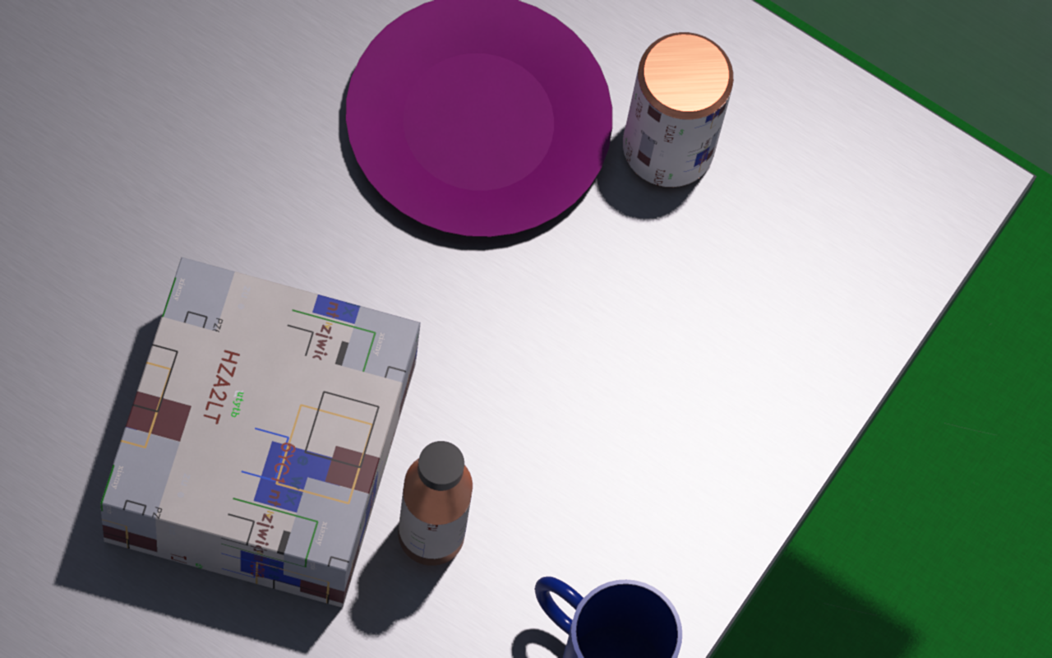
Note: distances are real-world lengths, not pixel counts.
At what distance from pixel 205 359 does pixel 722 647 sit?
35.18 inches

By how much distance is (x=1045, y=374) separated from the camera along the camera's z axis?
348.3 cm

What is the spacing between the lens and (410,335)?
8.588 ft

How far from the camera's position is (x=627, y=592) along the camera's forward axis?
256.2cm

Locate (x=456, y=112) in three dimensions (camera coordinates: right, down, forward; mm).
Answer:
(-49, -154, 2765)

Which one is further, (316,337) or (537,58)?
(537,58)

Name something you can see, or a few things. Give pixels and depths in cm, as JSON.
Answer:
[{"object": "can", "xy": [677, 108], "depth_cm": 264.7}, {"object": "bottle", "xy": [435, 504], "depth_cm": 254.0}]

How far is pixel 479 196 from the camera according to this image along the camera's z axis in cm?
273.9

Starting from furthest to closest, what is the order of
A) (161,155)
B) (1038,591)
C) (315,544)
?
(1038,591) → (161,155) → (315,544)

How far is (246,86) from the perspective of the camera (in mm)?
2766

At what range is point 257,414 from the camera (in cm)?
258.9

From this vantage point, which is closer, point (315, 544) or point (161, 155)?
point (315, 544)

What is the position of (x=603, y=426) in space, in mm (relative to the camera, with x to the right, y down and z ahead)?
(54, 67, 2688)

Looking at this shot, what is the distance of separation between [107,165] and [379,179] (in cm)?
19.2

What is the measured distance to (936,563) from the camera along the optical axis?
3409mm

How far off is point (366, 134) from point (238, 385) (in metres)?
0.24

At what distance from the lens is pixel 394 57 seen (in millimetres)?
2769

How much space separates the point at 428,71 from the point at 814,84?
278 millimetres
